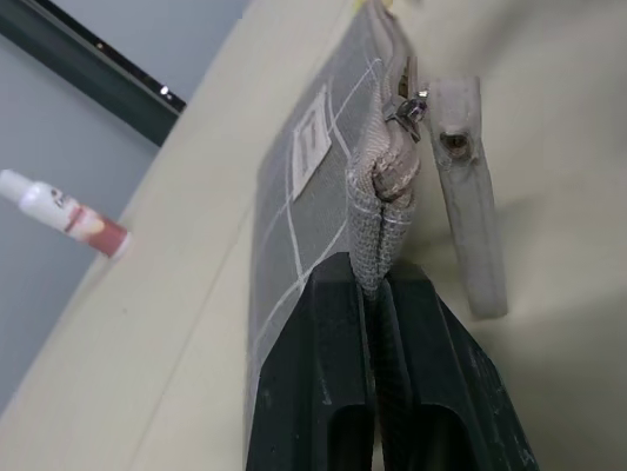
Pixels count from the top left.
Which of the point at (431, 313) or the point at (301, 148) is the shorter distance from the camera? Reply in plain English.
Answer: Of the point at (431, 313) and the point at (301, 148), the camera is closer to the point at (431, 313).
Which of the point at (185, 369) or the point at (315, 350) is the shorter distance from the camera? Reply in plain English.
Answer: Of the point at (185, 369) and the point at (315, 350), the camera is closer to the point at (315, 350).
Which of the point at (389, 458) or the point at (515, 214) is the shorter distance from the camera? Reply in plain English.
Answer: Of the point at (389, 458) and the point at (515, 214), the camera is closer to the point at (389, 458).
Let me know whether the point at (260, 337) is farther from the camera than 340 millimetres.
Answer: no
